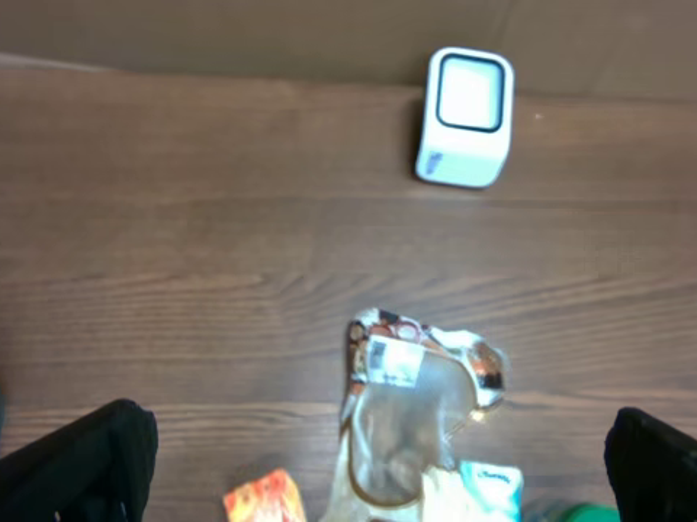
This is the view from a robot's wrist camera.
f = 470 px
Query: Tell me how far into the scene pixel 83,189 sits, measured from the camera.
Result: 19.4 inches
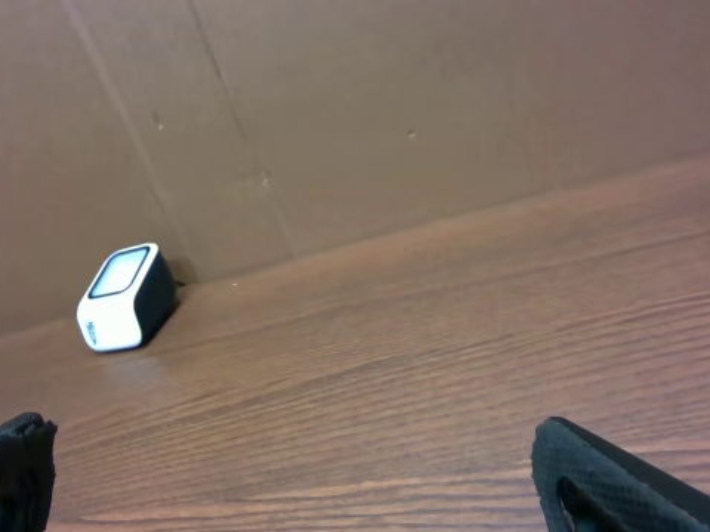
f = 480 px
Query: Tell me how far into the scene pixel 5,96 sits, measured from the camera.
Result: 22.7 inches
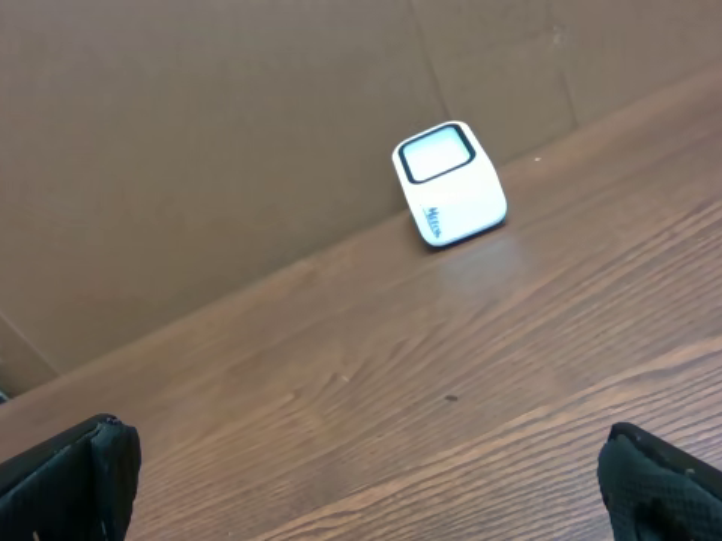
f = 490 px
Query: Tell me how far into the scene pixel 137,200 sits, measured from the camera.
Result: 24.1 inches
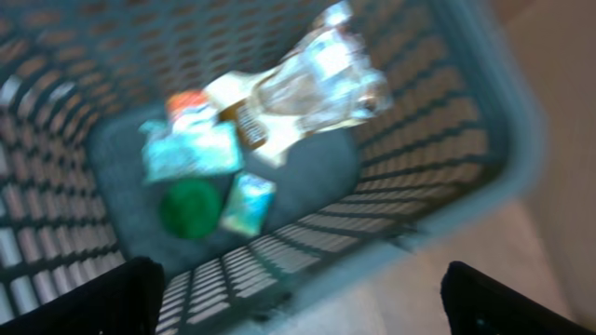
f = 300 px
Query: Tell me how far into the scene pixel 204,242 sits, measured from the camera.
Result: 15.9 inches
